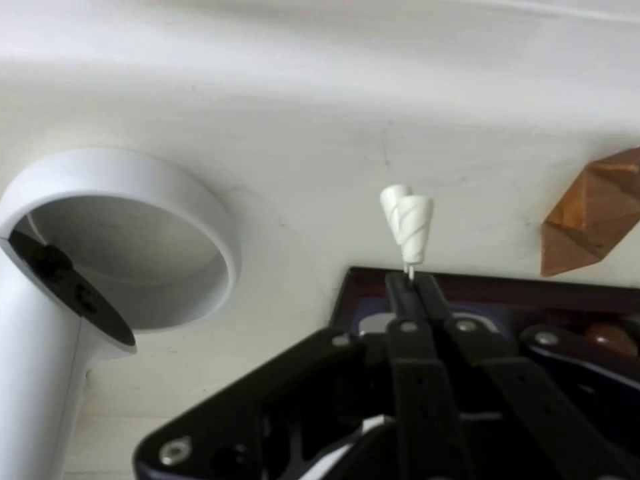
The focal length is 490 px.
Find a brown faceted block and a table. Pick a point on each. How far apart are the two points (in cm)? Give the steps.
Brown faceted block: at (601, 207), depth ≈ 19.8 cm
Table: at (294, 200), depth ≈ 20.5 cm
Gap across the image ≈ 12.5 cm
Depth gap = 20.5 − 19.8 = 0.7 cm
Distance = √(gap across the image² + depth gap²) = √(12.5² + 0.7²) = 12.5 cm
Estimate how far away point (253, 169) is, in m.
0.192
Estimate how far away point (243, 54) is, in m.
0.169
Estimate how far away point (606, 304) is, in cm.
26.2
